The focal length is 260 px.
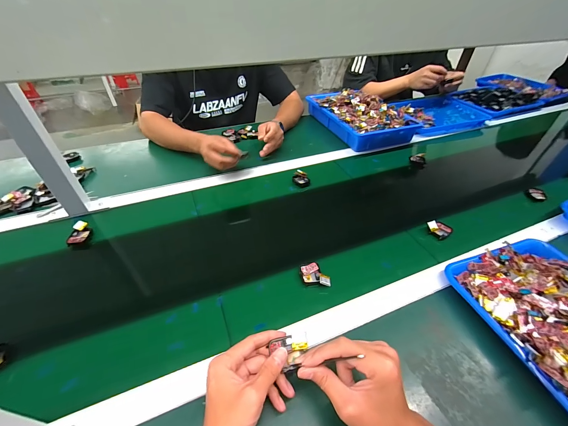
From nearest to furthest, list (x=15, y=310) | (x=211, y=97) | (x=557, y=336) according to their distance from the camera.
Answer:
(x=557, y=336) < (x=15, y=310) < (x=211, y=97)

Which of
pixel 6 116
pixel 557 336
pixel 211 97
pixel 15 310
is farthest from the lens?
pixel 211 97

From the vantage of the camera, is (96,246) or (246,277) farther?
(246,277)

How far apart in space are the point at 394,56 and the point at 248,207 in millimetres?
931

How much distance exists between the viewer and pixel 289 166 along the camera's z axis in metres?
0.729

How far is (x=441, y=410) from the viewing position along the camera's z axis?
327 millimetres

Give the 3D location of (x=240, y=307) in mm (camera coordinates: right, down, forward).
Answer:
(-72, 154, 419)

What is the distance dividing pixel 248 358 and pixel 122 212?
18.86 inches

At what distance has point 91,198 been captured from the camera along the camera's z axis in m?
0.590

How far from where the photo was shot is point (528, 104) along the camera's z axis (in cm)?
106.2

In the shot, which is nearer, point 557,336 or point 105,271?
point 557,336

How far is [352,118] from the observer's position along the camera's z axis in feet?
2.730

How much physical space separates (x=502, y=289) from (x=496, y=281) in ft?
0.045

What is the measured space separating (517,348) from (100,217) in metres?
0.802

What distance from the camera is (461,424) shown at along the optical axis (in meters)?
0.319

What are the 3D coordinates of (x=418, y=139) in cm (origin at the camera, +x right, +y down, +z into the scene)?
(44.5, -24.3, 86.1)

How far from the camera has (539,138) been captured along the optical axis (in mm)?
1288

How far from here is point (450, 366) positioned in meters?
0.366

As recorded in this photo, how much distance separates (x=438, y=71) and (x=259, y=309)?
107.0 cm

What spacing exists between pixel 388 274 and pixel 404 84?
0.904 meters

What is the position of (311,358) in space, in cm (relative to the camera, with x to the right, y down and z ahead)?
(3.0, 16.0, 28.4)

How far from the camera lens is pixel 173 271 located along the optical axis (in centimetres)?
82.3

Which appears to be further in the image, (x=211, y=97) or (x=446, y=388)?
(x=211, y=97)
